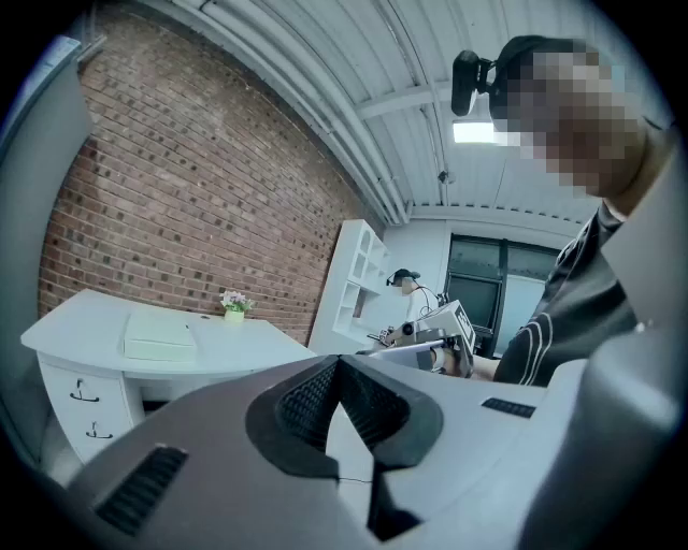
**Question:** Along the viewing direction, how far away is the point at column 450, row 328?
**Answer:** 17.7 cm.

**Question:** Which is more close to camera, the point at column 203, row 370 or the point at column 230, row 139?
**Answer:** The point at column 203, row 370.

**Question:** Give me the depth of the point at column 238, row 298.
**Answer:** 93.4 cm.

**Question:** depth of the point at column 463, row 252 relative to the point at column 358, row 257, how much more
**Answer:** 61.4 cm.

**Question:** Tell me the distance between the camera and the point at column 383, row 221.
**Answer:** 277.6 cm.

